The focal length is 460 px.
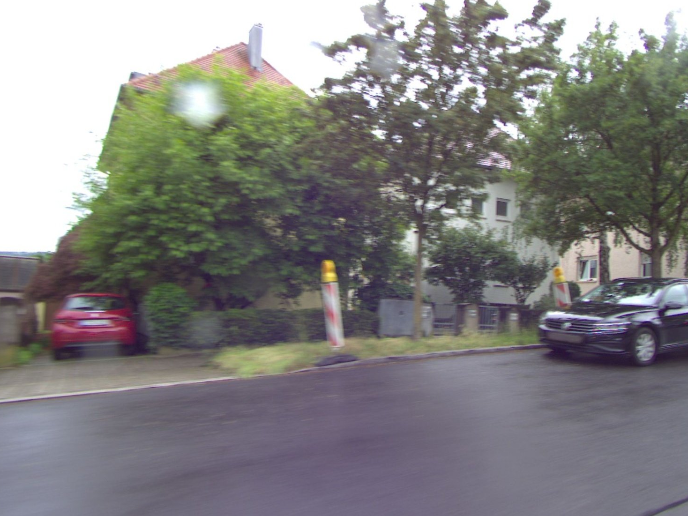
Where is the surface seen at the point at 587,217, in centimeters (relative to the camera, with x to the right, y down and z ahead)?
(841, -135, 1617)

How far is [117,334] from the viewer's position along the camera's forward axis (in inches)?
396

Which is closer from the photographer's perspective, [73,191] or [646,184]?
[73,191]

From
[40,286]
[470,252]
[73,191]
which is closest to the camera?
[73,191]

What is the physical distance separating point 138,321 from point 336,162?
23.0ft

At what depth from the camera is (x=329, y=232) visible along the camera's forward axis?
1175cm

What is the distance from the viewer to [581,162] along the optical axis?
47.4ft

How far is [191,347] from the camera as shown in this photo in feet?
34.9

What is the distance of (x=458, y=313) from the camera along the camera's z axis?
14583mm

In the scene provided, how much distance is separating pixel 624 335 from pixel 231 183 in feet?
27.5

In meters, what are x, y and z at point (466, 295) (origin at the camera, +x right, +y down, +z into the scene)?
(4.65, 1.37, 17.63)

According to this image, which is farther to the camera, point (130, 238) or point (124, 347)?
point (124, 347)

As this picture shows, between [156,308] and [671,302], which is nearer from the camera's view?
[671,302]

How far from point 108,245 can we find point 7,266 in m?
8.60

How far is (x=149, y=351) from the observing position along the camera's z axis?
10.4 meters

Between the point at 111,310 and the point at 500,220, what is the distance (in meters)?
18.1

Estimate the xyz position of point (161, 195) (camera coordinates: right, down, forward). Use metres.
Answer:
(-3.77, -1.24, 9.52)

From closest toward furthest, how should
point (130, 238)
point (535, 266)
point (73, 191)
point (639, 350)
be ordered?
point (639, 350)
point (130, 238)
point (73, 191)
point (535, 266)

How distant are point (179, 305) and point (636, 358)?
29.6 feet

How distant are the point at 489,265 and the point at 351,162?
7767 millimetres

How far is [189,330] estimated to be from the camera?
1047cm

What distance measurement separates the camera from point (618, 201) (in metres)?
12.0

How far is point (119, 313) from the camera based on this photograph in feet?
33.7
